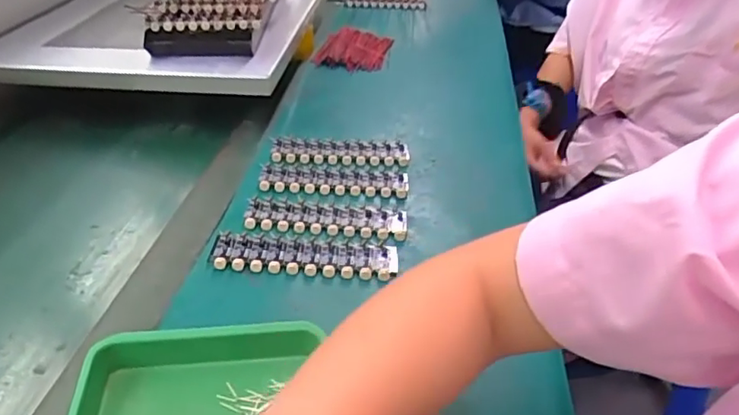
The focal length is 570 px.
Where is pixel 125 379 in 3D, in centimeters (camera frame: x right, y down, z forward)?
(-16.8, 11.8, 37.3)

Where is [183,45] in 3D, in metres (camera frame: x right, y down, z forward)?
(-0.240, -0.208, 0.713)

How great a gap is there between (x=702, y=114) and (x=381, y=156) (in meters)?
0.44

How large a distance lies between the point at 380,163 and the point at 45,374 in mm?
385

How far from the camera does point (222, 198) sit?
0.56 meters

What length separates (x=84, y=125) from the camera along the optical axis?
70.9cm

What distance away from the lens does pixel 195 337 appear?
38.9 centimetres

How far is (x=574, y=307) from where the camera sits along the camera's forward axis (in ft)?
0.86

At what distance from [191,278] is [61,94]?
385 millimetres

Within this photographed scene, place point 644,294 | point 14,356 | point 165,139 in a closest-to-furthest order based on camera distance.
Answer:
point 644,294, point 14,356, point 165,139

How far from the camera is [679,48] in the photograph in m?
0.75

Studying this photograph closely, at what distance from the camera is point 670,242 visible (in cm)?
23.0

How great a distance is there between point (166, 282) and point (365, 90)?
0.46 m

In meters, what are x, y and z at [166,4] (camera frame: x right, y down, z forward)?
(-0.288, -0.285, 0.783)

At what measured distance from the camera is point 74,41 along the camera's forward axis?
0.78 m

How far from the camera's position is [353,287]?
1.571ft

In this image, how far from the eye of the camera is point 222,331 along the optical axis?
1.288 ft

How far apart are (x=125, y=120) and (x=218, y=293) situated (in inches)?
14.75

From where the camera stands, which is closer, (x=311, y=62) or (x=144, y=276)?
(x=144, y=276)

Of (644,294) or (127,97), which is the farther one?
(127,97)

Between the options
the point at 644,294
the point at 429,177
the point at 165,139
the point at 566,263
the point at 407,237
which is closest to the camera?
the point at 644,294

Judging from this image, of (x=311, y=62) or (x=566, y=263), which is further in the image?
(x=311, y=62)

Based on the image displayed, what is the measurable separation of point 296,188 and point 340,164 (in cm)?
7.3
